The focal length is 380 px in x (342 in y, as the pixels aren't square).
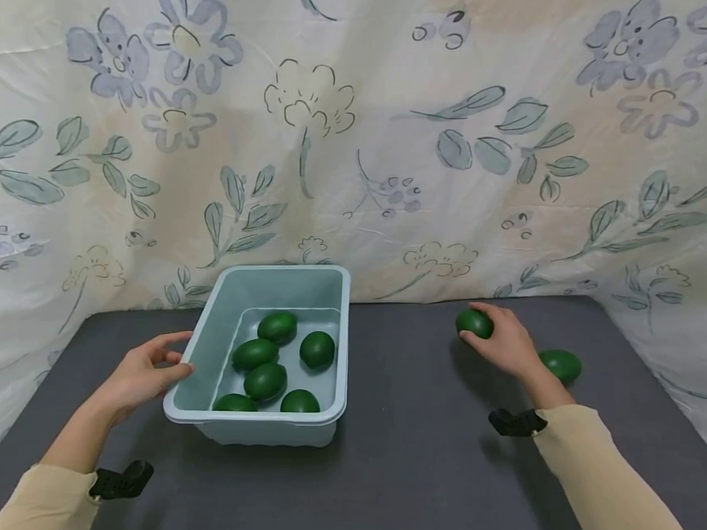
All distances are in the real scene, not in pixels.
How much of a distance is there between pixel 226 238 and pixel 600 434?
551 mm

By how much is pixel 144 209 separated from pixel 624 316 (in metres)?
0.825

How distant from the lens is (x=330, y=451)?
20.83 inches

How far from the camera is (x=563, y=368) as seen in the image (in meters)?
0.592

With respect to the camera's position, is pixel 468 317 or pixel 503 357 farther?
pixel 468 317

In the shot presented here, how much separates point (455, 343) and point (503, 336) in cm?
15.8

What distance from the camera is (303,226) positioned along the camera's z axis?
0.591 metres

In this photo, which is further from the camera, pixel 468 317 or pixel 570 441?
pixel 468 317

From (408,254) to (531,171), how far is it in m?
0.229

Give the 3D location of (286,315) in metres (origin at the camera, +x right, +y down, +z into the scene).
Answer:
(-0.117, 0.098, 0.660)

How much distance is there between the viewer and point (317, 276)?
62.7cm

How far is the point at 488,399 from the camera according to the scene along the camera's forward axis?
0.589 meters

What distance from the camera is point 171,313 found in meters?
0.759

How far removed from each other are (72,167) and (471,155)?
1.755 feet

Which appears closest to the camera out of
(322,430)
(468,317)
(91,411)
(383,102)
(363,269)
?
(91,411)

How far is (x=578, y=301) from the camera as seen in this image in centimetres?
77.1

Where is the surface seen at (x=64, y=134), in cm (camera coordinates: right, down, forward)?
(-35.4, -17.7, 45.8)

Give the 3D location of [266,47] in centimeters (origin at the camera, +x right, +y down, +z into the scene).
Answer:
(-9.7, -26.7, 42.3)

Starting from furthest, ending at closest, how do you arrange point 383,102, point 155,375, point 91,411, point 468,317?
1. point 468,317
2. point 383,102
3. point 155,375
4. point 91,411

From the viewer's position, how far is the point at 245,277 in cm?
63.3

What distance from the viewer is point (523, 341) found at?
19.98 inches

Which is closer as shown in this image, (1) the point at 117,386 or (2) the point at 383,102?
(1) the point at 117,386

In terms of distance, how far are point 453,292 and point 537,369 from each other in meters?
0.269
